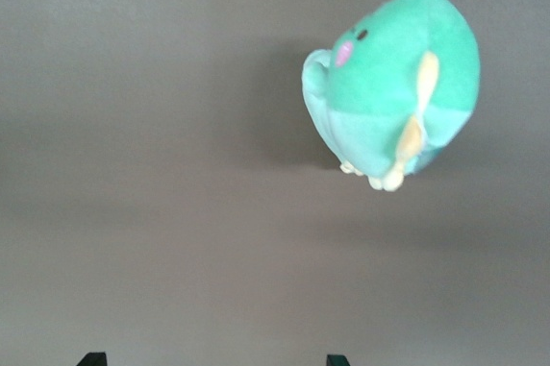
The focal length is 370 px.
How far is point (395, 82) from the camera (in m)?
0.236
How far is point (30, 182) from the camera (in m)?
0.477
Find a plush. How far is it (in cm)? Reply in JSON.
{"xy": [390, 96], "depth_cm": 24.0}
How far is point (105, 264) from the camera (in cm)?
52.0
